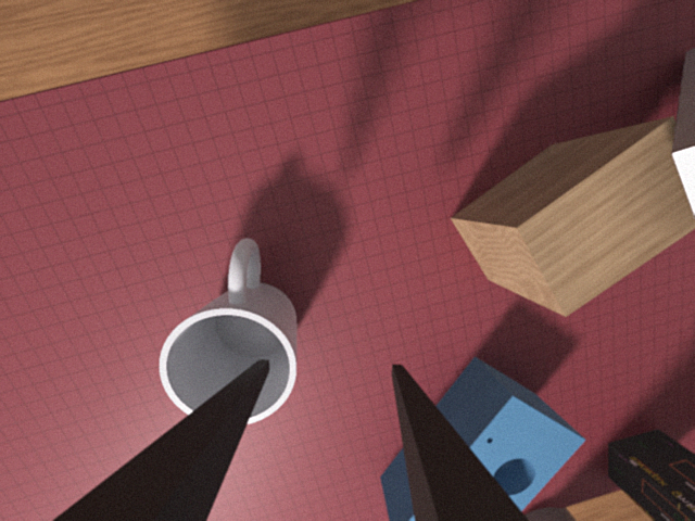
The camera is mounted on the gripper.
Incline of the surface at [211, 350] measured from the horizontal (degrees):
85 degrees
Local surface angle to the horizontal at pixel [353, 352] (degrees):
0 degrees
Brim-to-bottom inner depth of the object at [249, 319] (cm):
6.1cm
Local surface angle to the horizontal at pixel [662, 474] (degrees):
90 degrees
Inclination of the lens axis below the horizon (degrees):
76 degrees
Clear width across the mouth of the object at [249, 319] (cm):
6.9cm
